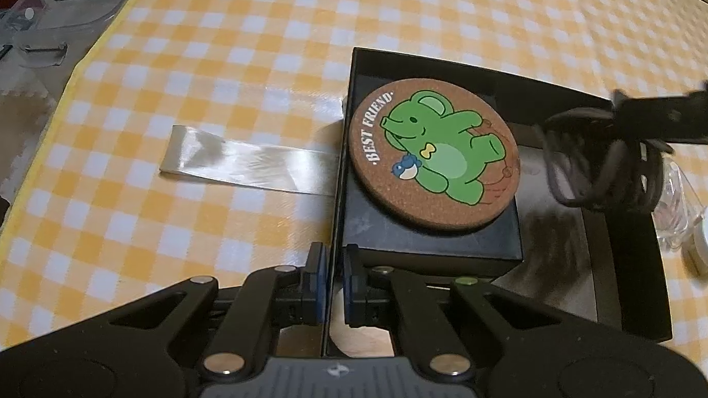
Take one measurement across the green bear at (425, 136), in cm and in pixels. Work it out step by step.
Actual size ≈ 6.0 cm
Opposite edges: (387, 115), (484, 169)
Apparent size = √((484 − 387)² + (169 − 115)²) = 111 px
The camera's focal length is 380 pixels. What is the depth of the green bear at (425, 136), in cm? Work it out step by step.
Distance from the camera = focal length × actual size ÷ apparent size = 380 × 6.0 ÷ 111 = 20.5 cm
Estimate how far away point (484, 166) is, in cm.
19.4
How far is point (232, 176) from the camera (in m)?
0.239
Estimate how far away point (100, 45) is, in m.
0.282
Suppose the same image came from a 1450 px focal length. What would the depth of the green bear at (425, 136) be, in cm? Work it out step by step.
Distance from the camera = focal length × actual size ÷ apparent size = 1450 × 6.0 ÷ 111 = 78.4 cm
